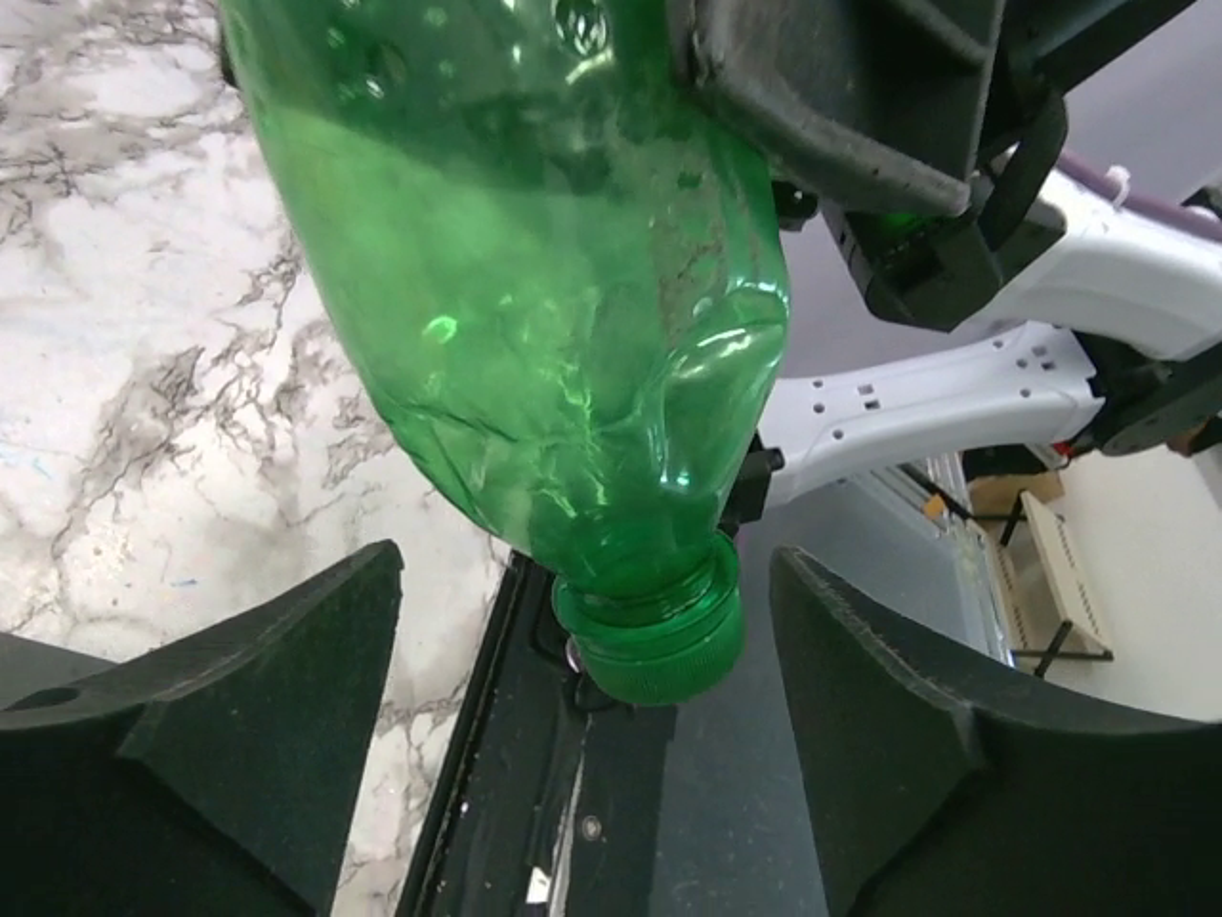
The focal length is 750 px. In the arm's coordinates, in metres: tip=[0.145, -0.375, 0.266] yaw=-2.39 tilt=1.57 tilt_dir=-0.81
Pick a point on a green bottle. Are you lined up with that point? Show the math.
Green bottle: pixel (541, 243)
Where the gripper would land if lowered vertically: (232, 829)
Offset right in the image: about -0.050 m (measured in the arm's xy plane; from this camera angle, the point appears right of the landing spot)
Offset up in the image: about -0.012 m (measured in the arm's xy plane; from this camera angle, the point appears above the landing spot)
Image right, in the arm's axes = (cos(yaw), sin(yaw)) = (cos(-2.39), sin(-2.39)) = (-0.731, -0.683)
Image up, in the arm's axes = (-sin(yaw), cos(yaw)) = (0.683, -0.731)
Move = offset right * image right + offset up * image up = -0.050 * (-0.731, -0.683) + (-0.012) * (0.683, -0.731) = (0.028, 0.043) m
New position = tip + move = (0.145, -0.375) + (0.028, 0.043) = (0.173, -0.332) m
Distance to move = sqrt(0.028^2 + 0.043^2) = 0.051 m
Lined up (within 0.02 m)? 0.051 >= 0.02, so no
